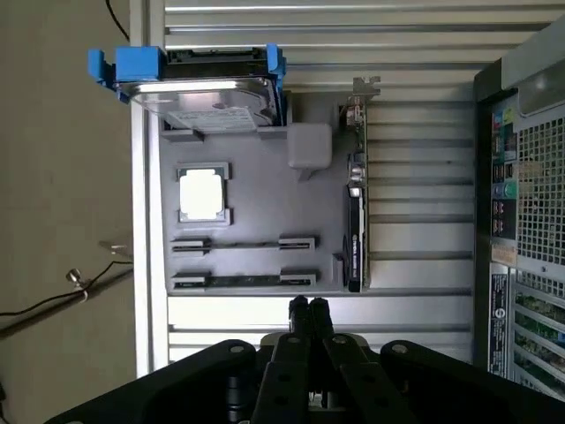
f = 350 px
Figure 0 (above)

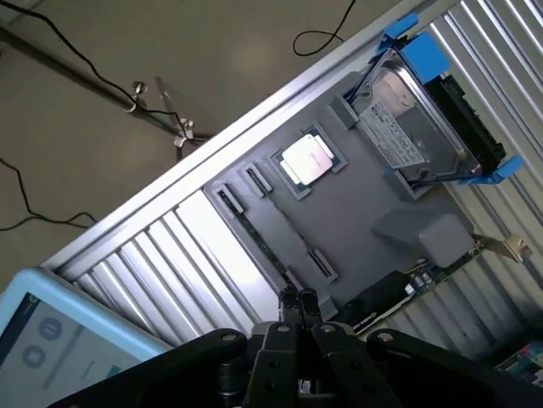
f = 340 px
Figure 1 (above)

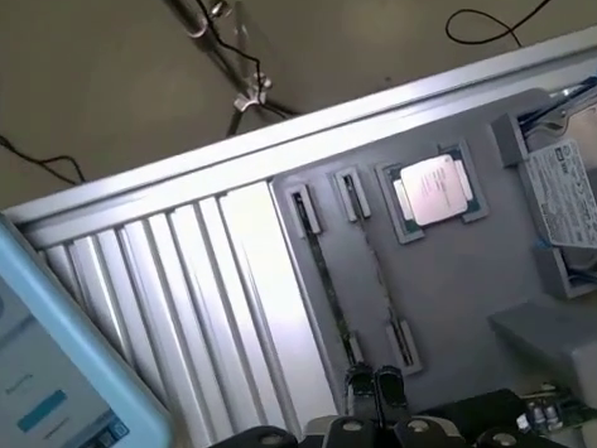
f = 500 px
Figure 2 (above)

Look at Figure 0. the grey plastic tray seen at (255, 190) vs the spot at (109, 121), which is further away the spot at (109, 121)
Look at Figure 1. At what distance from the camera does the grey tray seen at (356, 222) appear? around 0.353 m
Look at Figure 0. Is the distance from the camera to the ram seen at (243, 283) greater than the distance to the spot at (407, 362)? yep
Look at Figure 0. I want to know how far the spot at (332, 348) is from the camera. around 0.108 m
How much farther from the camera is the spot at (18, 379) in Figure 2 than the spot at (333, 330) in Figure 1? 0.226 m
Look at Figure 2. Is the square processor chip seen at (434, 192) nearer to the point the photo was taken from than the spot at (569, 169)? nope
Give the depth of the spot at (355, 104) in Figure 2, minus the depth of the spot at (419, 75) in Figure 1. 0.157 m
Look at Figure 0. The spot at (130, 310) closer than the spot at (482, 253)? nope
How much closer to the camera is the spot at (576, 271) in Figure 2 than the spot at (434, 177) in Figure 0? 0.063 m
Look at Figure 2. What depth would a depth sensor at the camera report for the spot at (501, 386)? around 0.338 m
